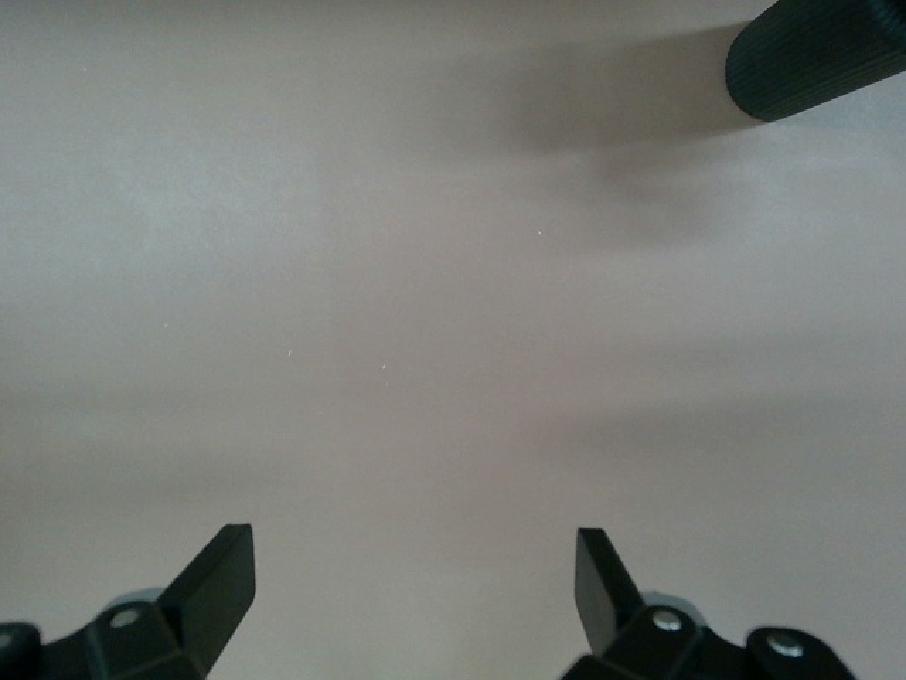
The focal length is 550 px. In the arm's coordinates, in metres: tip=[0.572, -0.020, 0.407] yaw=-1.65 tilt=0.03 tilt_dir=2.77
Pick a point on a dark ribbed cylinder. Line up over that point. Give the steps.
Dark ribbed cylinder: at (807, 53)
Spot straight below the gripper: (445, 344)
Gap right in the picture ≈ 0.265 m
Gap up in the picture ≈ 0.230 m
Picture right, in the arm's axes = (cos(yaw), sin(yaw)) = (cos(-1.65), sin(-1.65)) = (-0.079, -0.997)
Picture up, in the arm's axes = (-sin(yaw), cos(yaw)) = (0.997, -0.079)
Move = gap right * picture right + gap up * picture up = 0.265 * (-0.079, -0.997) + 0.230 * (0.997, -0.079) = (0.208, -0.282) m
Goal = tip + move = (0.572, -0.020) + (0.208, -0.282) = (0.780, -0.302) m
Distance to move = sqrt(0.208^2 + (-0.282)^2) = 0.350 m
Lined up already (within 0.02 m)? 0.350 >= 0.02, so no
